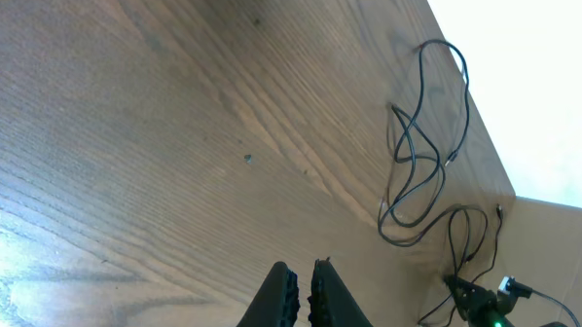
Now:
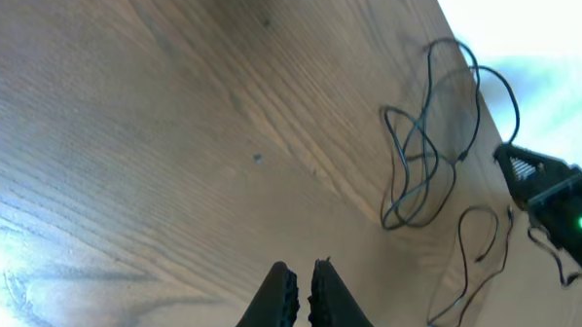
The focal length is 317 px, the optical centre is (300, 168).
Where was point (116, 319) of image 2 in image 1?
[104, 321]
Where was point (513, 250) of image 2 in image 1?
[502, 249]
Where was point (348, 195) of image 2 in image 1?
[339, 194]
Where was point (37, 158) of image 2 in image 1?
[21, 157]
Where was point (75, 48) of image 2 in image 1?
[61, 45]
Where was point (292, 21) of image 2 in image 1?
[283, 21]
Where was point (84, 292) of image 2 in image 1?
[70, 293]
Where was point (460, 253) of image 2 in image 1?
[450, 252]
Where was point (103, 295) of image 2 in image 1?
[91, 296]
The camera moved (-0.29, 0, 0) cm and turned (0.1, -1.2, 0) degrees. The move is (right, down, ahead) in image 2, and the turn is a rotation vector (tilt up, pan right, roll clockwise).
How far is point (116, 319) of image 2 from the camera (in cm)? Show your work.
In image 1: (104, 321)
Lens distortion: small
Without the rotation = (104, 321) rotated by (-0.1, 1.2, 0) degrees = (113, 320)
Disparity in x = 113 - 116 = -3 px, too small to triangulate
Depth ≈ 28.7 cm
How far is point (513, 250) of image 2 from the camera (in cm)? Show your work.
In image 1: (502, 249)
Lens distortion: small
Without the rotation = (502, 249) rotated by (-0.1, 1.2, 0) degrees = (512, 251)
Disparity in x = 512 - 513 = -1 px, too small to triangulate
Depth ≈ 83.5 cm
